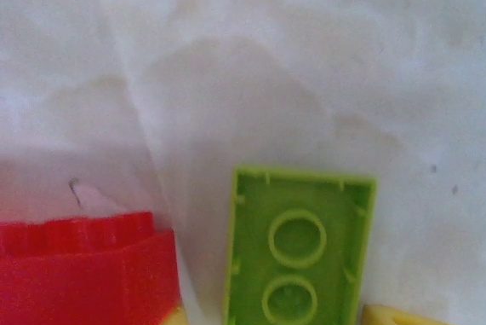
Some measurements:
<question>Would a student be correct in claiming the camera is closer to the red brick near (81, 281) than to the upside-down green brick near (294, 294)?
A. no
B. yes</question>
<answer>B</answer>
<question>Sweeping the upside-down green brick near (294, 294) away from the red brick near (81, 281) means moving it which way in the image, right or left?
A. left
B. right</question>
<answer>B</answer>
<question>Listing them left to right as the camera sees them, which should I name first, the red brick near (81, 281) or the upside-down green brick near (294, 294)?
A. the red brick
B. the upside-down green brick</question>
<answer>A</answer>
